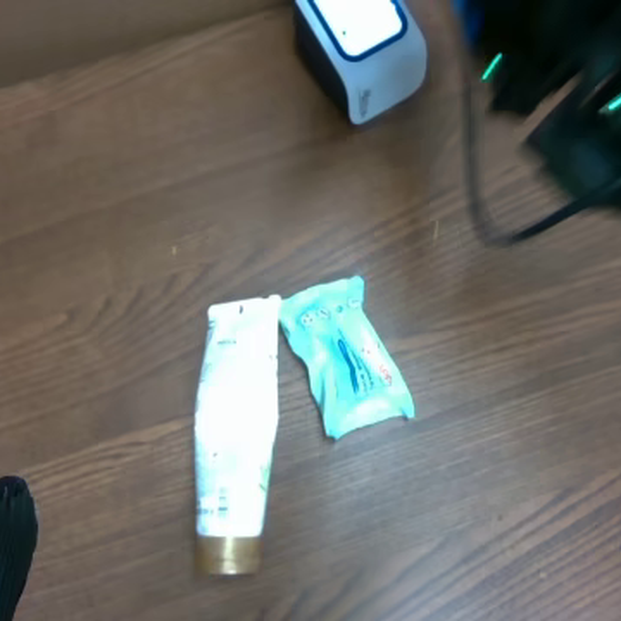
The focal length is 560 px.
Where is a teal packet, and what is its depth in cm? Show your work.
Pixel: (359, 388)
Opposite edges: (316, 287), (371, 423)
Size in pixels = √((371 - 316)² + (423 - 287)²) = 147 px
Actual size ≈ 12.4 cm
Depth = focal length · actual size / size in pixels = 560 · 12.4 / 147 = 47.2 cm
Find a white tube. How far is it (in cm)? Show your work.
Pixel: (237, 394)
Opposite edges: (231, 574), (239, 303)
Size in pixels = √((239 - 231)² + (574 - 303)²) = 271 px
Actual size ≈ 21.3 cm
Depth = focal length · actual size / size in pixels = 560 · 21.3 / 271 = 44.0 cm
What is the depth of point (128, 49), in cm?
58.2
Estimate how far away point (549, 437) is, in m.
0.47
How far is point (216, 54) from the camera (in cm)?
57.9
